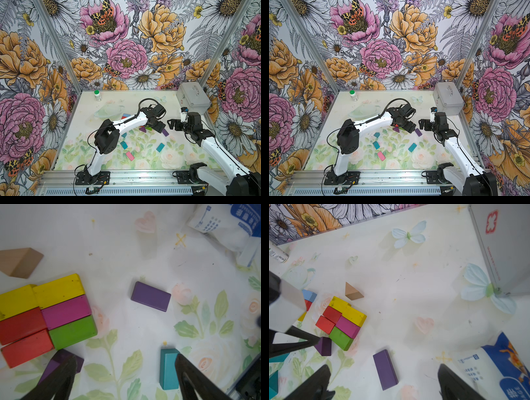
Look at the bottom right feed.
1. Check: the blue-and-white snack packet at (500,373) lies to the left of the end effector? Write 1 for yes and 0 for no.
0
2. Which way is the loose purple brick at (384,369) from the fingertips, left or right, and how far? Tell me briefly.
1 mm to the right to line up with the loose purple brick at (384,369).
3. Quick check: fingertips to the loose purple brick at (384,369), along the approach axis, how far? Tell me briefly.
75 mm ahead.
4. up or down in the cam view to aim at the blue-and-white snack packet at (500,373)
Tell me briefly.
Down, in the image.
5. What is the up/down distance the TCP must travel in the tool frame to align with the loose purple brick at (384,369)? Tell me briefly.
107 mm down relative to the gripper axis.
